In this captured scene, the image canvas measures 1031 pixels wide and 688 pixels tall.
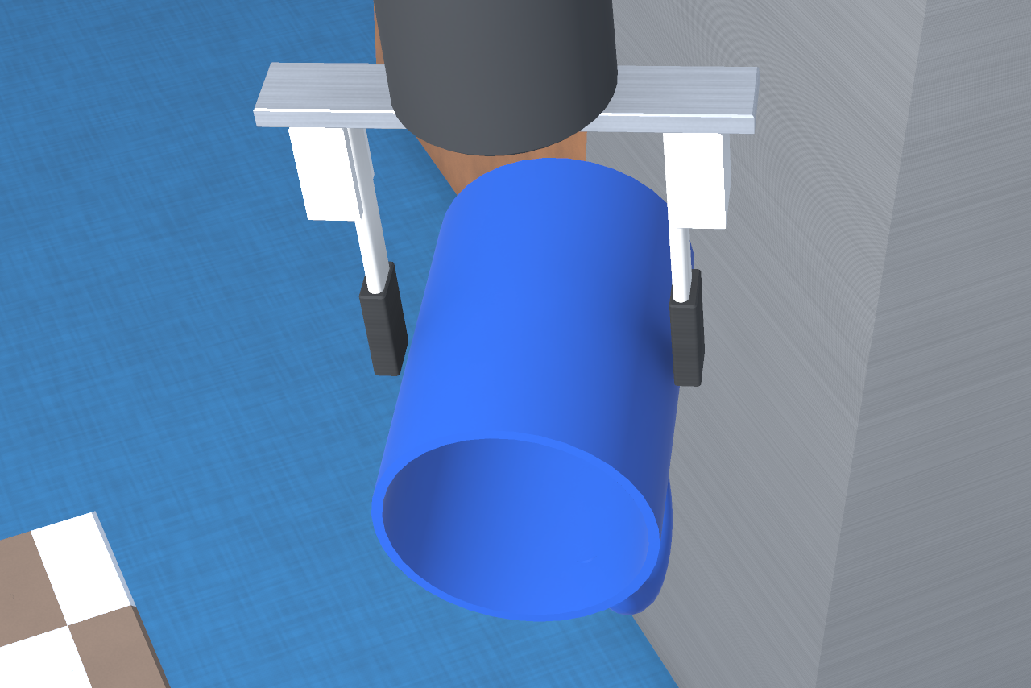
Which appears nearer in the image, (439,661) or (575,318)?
(575,318)

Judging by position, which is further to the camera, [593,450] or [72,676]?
[72,676]

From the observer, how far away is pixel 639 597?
2.021ft

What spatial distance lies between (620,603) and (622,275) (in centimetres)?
9.5

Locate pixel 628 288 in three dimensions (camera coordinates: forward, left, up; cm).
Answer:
(59.1, -3.2, 1.5)

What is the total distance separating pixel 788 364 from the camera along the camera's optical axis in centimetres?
138.2

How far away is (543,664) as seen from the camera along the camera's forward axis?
1.77 metres

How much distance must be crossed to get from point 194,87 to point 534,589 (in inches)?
72.58

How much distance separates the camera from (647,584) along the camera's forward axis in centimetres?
62.4

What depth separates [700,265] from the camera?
57.81 inches

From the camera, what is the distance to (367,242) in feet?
1.87

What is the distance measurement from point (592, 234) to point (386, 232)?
1.60 metres

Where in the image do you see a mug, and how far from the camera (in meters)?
(545,369), 0.559 meters

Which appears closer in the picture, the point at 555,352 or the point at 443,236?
the point at 555,352

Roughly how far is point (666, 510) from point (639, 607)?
0.140ft

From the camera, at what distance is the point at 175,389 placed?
200.9 cm

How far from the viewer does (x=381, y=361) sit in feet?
1.97

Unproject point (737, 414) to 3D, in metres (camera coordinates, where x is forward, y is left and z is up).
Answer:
(1.481, -0.155, -0.049)
